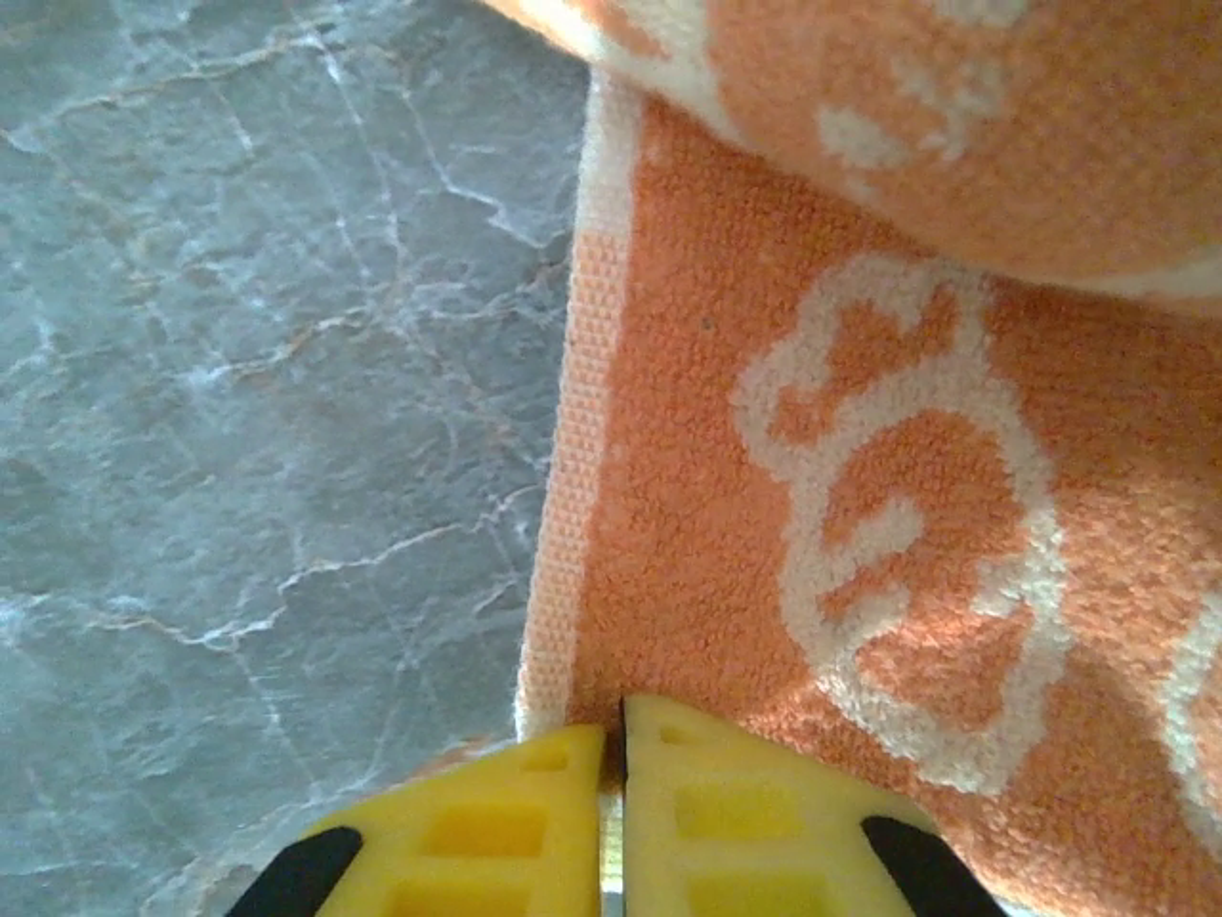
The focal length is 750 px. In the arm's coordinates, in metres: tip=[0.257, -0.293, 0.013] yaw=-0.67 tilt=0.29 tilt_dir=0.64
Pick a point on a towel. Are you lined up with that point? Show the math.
Towel: at (884, 507)
Spot straight below the gripper: (611, 738)
Error right in the image ≈ 0.031 m
Error up in the image ≈ 0.031 m
Image right, in the arm's axes = (cos(yaw), sin(yaw)) = (cos(-0.67), sin(-0.67)) = (0.784, -0.621)
Image up, in the arm's axes = (-sin(yaw), cos(yaw)) = (0.621, 0.784)
Move = error right × image right + error up × image up = 0.031 × (0.784, -0.621) + 0.031 × (0.621, 0.784) = (0.044, 0.005) m
Goal = tip + move = (0.257, -0.293) + (0.044, 0.005) = (0.301, -0.288) m
Distance to move = √(0.044² + 0.005²) = 0.044 m
Lined up (within 0.02 m)? 0.044 ≥ 0.02, so no
